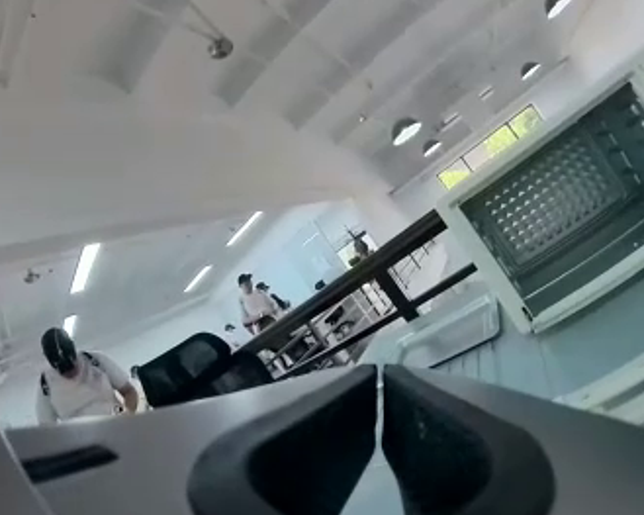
**Question:** Say which is more distant from the camera: the oven or the point at <323, 28>. Write "none" for anything that's not in the picture.
**Answer:** the point at <323, 28>

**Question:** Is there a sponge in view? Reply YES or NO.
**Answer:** NO

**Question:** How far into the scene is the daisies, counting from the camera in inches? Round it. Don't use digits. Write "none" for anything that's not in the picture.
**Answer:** none

